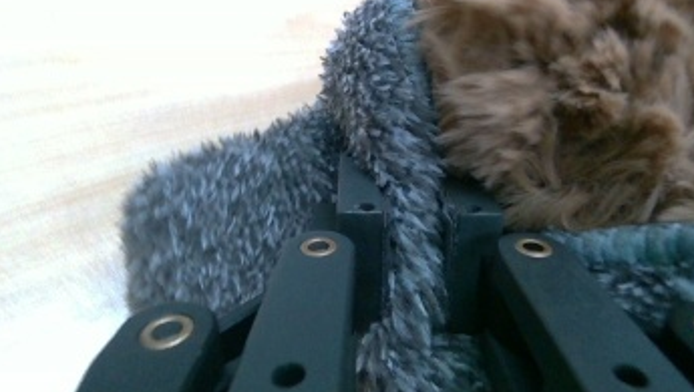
1. Give me the difference in range between point [95, 171] and point [578, 21], the first being farther. In inches, please.
2.7 inches
2. Quick check: how far is point [95, 171] from point [286, 352], in inches?
4.8 inches
3. For this image, is the camera closer to point [320, 127] or not, when compared with point [286, 352]? Answer yes or no.
No
4. which one closer to camera, point [320, 159] or point [678, 210]?
Point [678, 210]
5. How far from the camera would you say point [59, 63] is, in inches?
6.6 inches
6. Not the pixel distance, the real one: how far is point [578, 21] from point [320, 127], in inches?
3.0 inches
7. how far point [59, 63] from point [678, 210]
In inches, please.
7.8 inches
